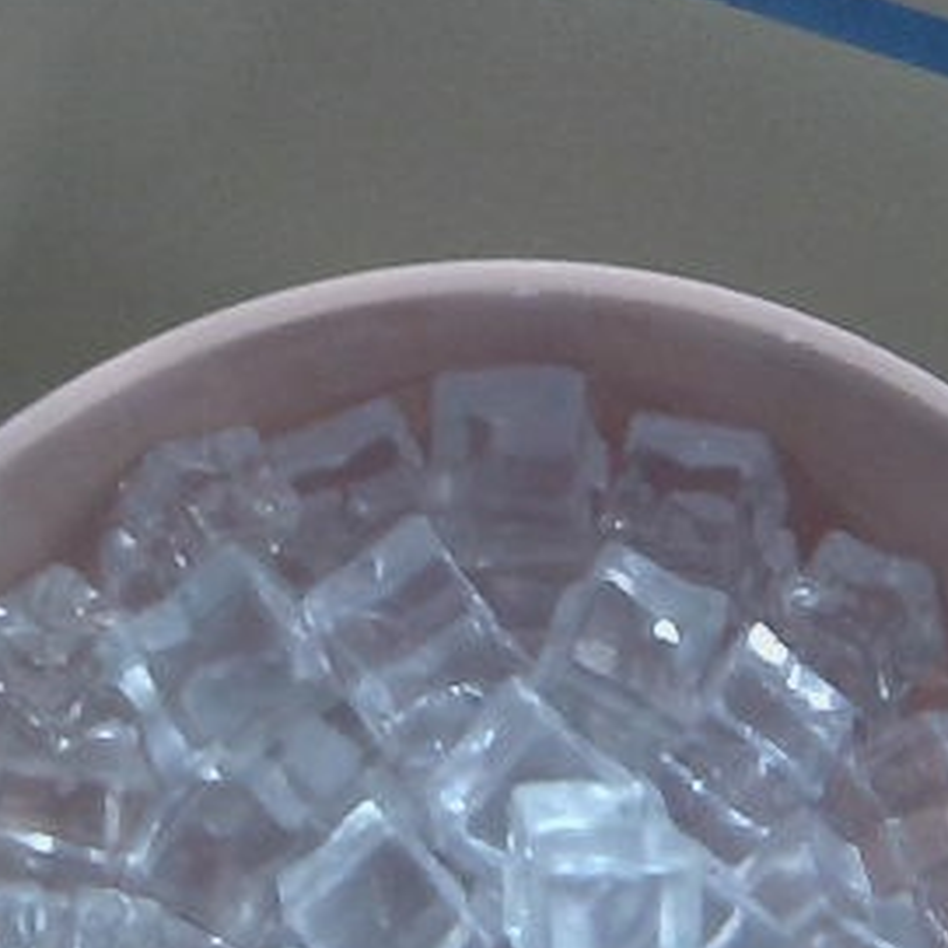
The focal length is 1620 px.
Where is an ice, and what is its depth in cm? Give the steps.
Position in the image: (603, 879)
Edge pixels: (505, 902), (701, 902)
Size in the image = 701 − 505 = 196 px
Real size ≈ 2.5 cm
Depth = focal length × real size ÷ size in the image = 1620 × 2.5 ÷ 196 = 20.7 cm
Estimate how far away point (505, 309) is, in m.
0.201
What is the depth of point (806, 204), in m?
0.294
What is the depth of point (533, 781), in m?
0.219
